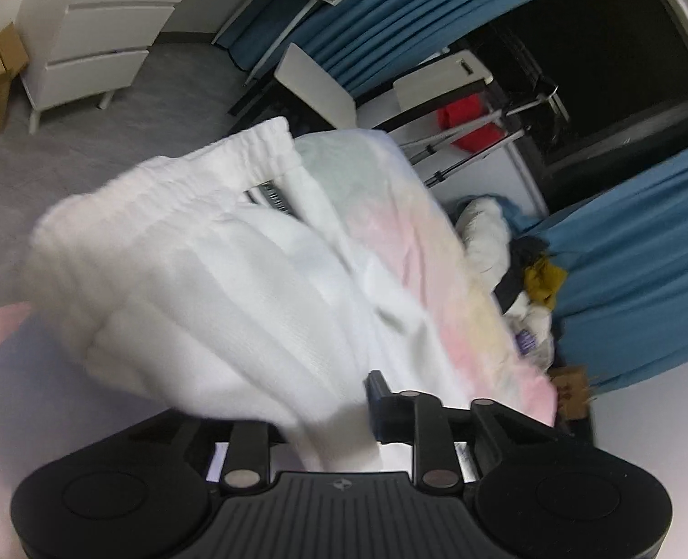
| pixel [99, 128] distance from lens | 863 millimeters |
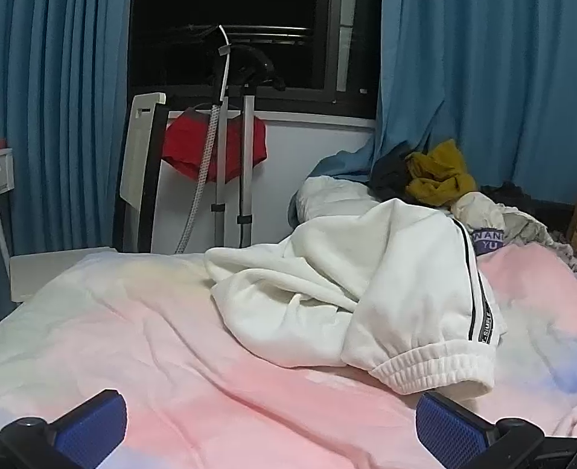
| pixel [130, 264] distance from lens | 706 millimeters |
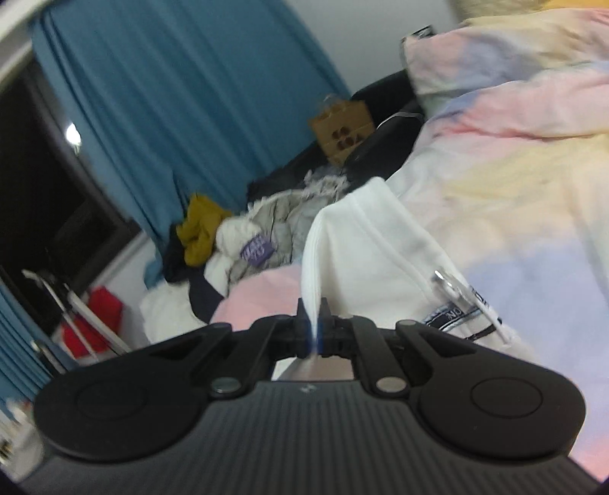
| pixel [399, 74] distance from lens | 1256 millimeters |
